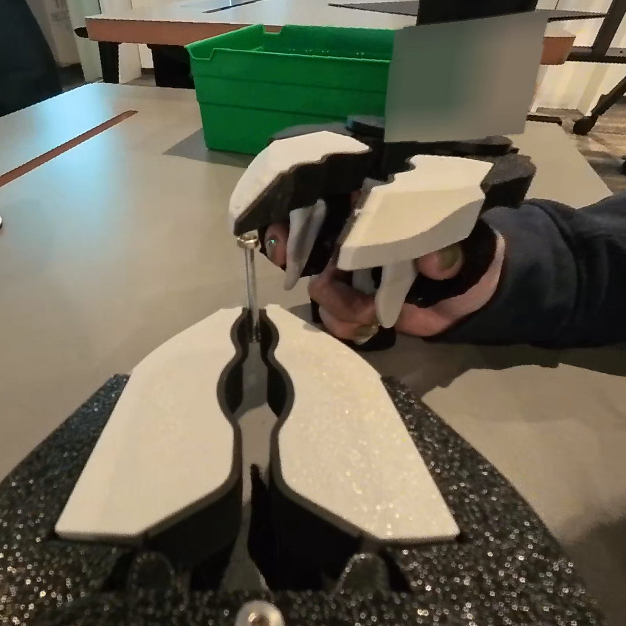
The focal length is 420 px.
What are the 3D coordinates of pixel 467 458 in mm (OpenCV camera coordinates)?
(27, 27, 80)

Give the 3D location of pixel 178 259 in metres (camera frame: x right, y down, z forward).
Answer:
(-0.106, -0.040, 0.309)

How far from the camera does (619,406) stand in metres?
0.237

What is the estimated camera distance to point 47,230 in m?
0.325

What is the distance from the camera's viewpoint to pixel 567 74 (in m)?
3.264

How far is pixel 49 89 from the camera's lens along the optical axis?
1124mm

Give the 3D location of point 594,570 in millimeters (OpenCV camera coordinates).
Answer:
(103, 98, 168)

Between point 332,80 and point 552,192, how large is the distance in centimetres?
24.0

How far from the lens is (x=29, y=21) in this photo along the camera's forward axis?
1066 millimetres

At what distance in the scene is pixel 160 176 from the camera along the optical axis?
0.430 m

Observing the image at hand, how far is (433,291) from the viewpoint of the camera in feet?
0.548

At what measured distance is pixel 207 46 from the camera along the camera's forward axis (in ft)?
1.524

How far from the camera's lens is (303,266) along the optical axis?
18.6 centimetres
